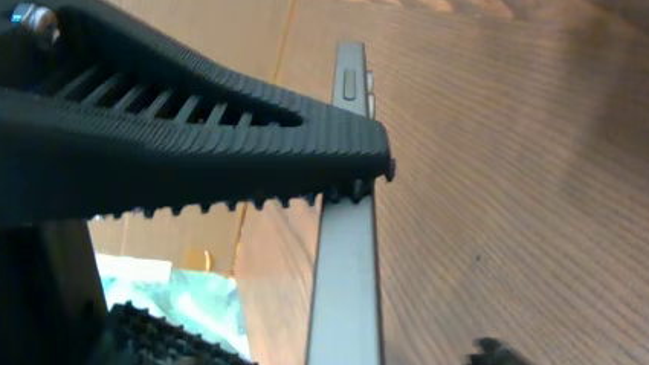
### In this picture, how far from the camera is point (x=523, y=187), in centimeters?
I'd say 21.7 cm.

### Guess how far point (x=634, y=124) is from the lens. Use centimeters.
17.1 cm.

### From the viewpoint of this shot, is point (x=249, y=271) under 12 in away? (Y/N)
N

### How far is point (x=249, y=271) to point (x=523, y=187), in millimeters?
I'd say 548 mm.

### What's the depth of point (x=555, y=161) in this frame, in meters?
The depth is 0.202 m.

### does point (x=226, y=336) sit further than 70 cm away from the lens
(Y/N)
Y

